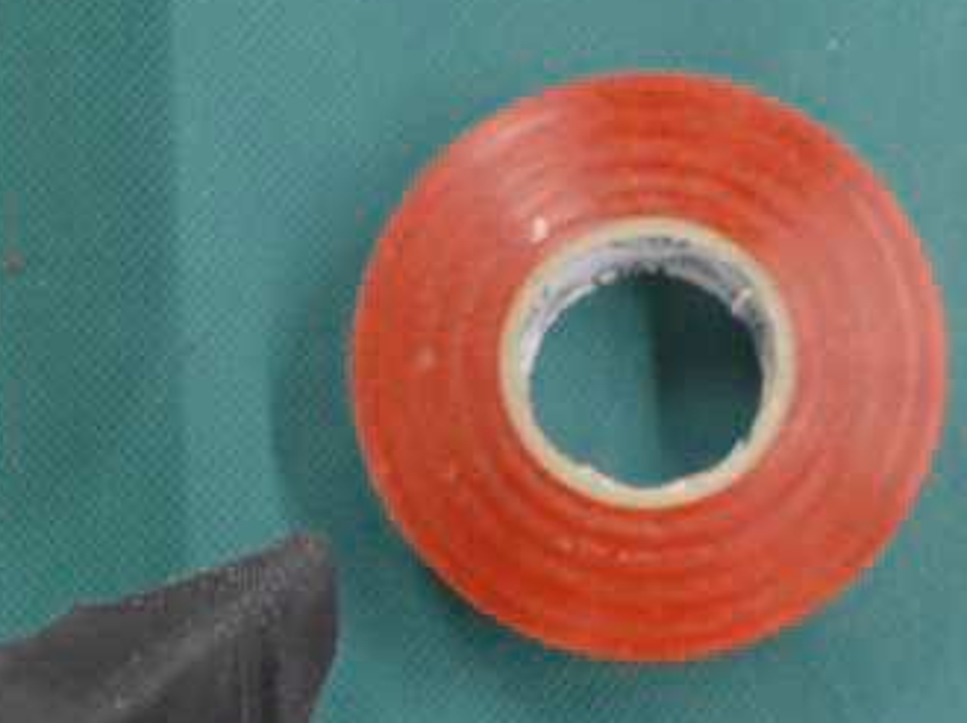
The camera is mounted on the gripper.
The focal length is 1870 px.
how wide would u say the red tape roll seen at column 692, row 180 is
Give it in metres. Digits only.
0.074

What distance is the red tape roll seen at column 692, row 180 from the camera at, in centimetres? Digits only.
23.4

